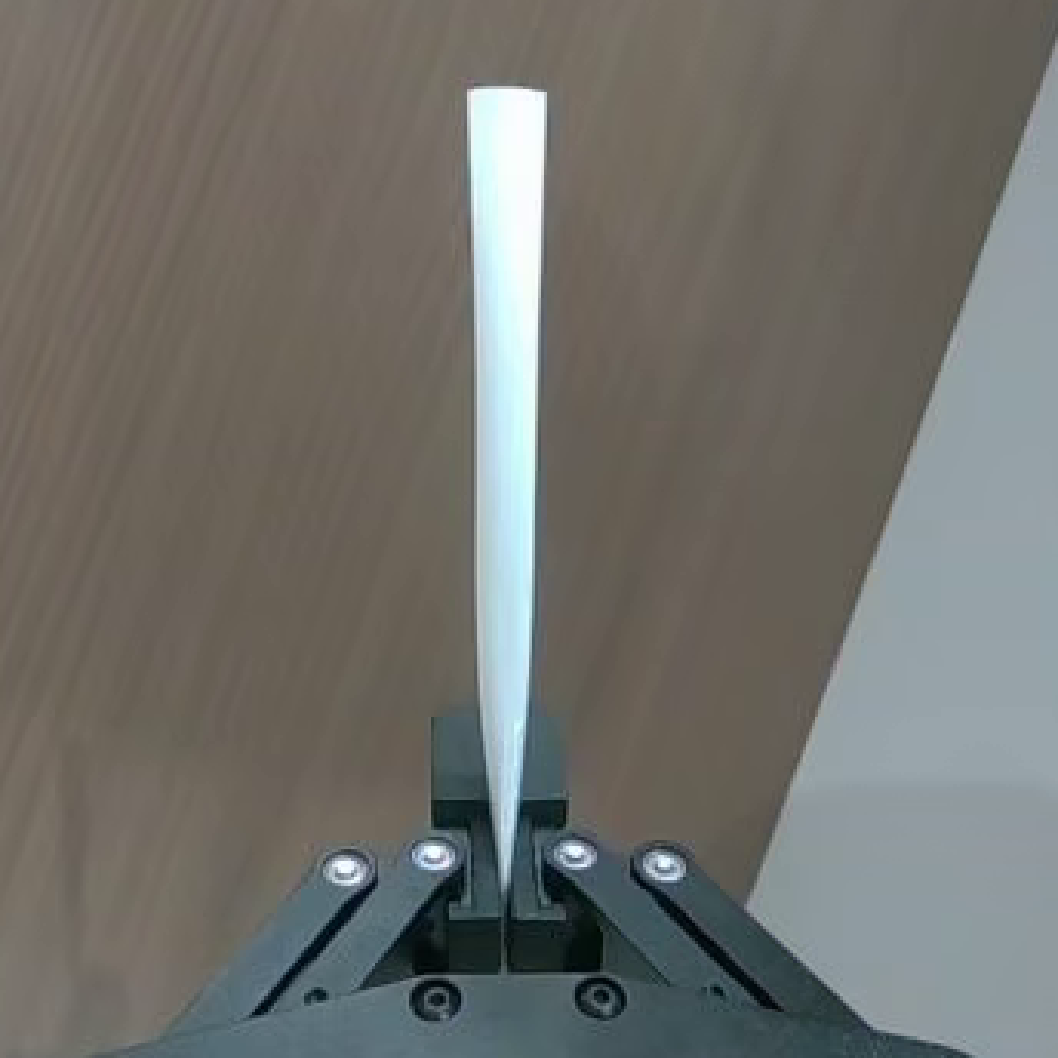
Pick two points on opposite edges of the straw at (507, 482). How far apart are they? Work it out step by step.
True span ≈ 10.1 cm
Edge pixels: (507, 87), (507, 884)
Apparent span = 884 − 87 = 797 px
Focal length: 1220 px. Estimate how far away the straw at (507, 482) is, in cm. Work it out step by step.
Depth = focal length × true span ÷ apparent span = 1220 × 10.1 ÷ 797 = 15.5 cm
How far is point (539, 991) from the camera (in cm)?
11.8
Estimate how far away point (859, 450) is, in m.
0.702
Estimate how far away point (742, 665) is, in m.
0.661
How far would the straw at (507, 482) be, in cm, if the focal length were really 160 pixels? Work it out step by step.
Depth = focal length × true span ÷ apparent span = 160 × 10.1 ÷ 797 = 2.0 cm
